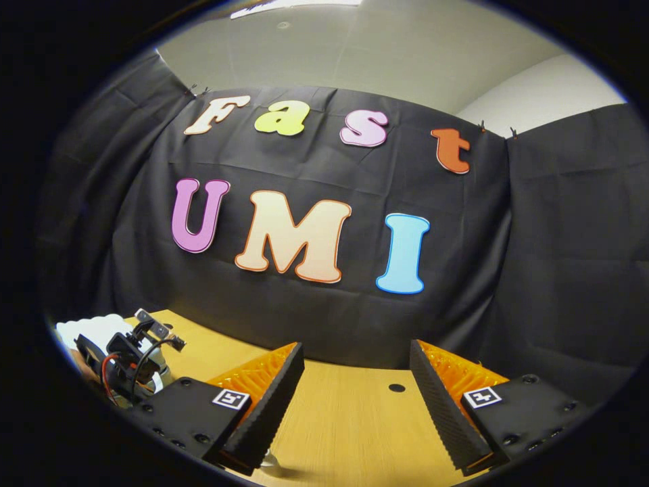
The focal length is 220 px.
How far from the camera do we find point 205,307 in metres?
0.683

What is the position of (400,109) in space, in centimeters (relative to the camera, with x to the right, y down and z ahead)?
(32.2, -72.5, 78.8)

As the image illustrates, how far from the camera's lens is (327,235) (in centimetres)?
69.3

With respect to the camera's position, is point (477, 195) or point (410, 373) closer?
point (410, 373)

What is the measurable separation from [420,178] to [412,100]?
208.4 cm

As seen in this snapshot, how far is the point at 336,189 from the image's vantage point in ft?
2.374

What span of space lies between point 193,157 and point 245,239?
52.3cm

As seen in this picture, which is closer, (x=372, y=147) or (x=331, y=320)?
(x=331, y=320)

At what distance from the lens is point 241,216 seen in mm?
700

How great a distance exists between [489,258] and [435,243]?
28.0 centimetres

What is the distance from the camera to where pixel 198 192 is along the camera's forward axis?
2.352 ft

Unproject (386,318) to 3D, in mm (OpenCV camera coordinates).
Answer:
(198, 284, 653)

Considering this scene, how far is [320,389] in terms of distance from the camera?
488 mm

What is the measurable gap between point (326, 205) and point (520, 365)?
96.4 cm

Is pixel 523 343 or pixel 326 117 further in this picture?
pixel 326 117

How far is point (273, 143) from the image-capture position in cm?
76.2

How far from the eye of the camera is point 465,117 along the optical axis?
160.4 cm

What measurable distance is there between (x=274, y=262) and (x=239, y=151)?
1.707ft

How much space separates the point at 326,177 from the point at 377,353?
0.721 metres

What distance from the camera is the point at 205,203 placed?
2.340 ft

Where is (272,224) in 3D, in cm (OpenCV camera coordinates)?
(-17.3, -6.9, 69.4)
